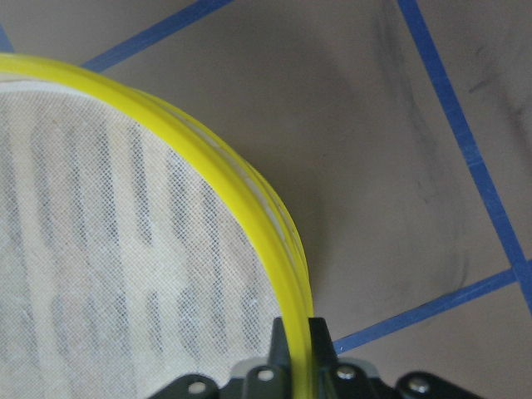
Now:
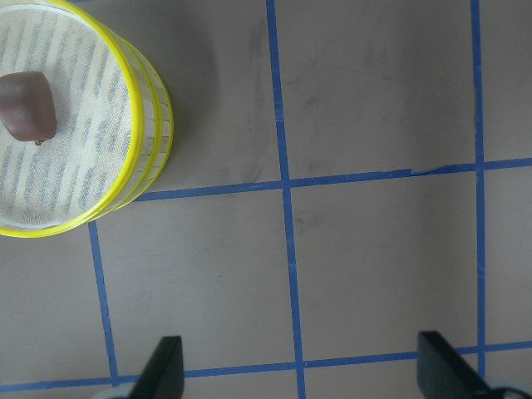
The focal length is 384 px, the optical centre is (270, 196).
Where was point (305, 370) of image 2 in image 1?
out of view
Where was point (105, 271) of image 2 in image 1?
out of view
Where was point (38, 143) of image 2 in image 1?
out of view
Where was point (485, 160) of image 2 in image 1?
out of view
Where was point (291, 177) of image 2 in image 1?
[528, 256]
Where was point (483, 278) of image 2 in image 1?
out of view
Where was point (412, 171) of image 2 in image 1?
out of view
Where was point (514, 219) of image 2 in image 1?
out of view
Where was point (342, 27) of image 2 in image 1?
out of view
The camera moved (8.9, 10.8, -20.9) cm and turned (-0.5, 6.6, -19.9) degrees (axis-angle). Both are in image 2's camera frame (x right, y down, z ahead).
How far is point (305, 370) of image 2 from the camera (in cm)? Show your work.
In image 1: out of view, so can't triangulate
Depth by eye ≈ 50.4 cm
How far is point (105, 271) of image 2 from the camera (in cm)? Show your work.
In image 1: out of view, so can't triangulate
Depth by eye ≈ 48.5 cm
